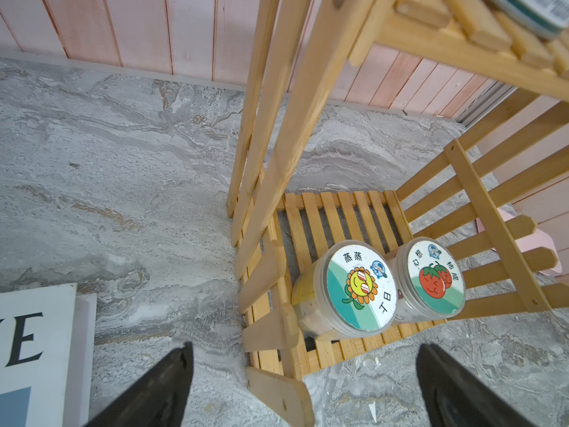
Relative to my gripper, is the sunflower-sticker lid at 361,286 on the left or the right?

Right.

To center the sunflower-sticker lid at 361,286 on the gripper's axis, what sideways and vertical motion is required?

5.2 centimeters to the right, then 6.4 centimeters down.

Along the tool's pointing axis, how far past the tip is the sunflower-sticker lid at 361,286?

About 10.7 centimeters.

